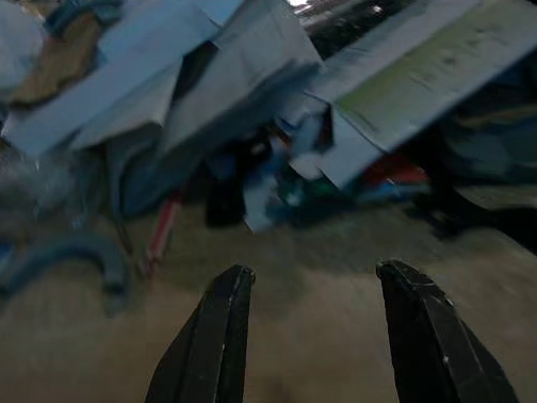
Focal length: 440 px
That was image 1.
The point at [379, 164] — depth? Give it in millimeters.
The camera is separated from the point at [379, 164] by 228 millimeters.
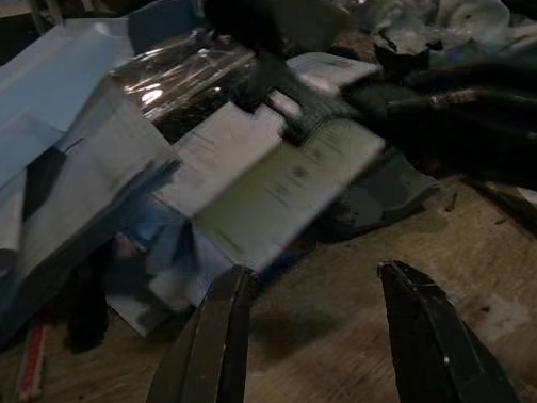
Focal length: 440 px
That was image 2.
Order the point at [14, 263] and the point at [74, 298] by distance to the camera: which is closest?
Comparing the point at [14, 263] with the point at [74, 298], the nearer to the camera is the point at [14, 263].
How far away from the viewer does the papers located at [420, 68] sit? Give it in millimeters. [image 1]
Judging by eye, the papers located at [420, 68] are 211 millimeters from the camera.
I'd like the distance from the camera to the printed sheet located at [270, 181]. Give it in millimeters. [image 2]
From the lens, the printed sheet located at [270, 181] is about 212 millimeters away.
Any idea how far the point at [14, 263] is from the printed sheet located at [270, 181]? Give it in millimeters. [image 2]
Measured in 3D, the distance from the point at [14, 263] to the printed sheet located at [270, 181] is 115 millimeters.
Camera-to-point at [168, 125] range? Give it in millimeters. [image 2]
Measured from the camera, the point at [168, 125] is 254 millimeters away.
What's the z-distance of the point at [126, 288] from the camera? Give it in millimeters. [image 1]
The distance from the camera to the point at [126, 288] is 202 millimeters.
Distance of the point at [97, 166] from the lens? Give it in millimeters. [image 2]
Along the camera's viewing axis, the point at [97, 166] is 196 millimeters out.
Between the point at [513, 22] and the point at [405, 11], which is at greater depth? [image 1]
Of the point at [513, 22] and the point at [405, 11], the more distant from the viewpoint is the point at [405, 11].
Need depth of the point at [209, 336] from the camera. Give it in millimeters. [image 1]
In camera coordinates, the point at [209, 336] has a depth of 75 millimeters.
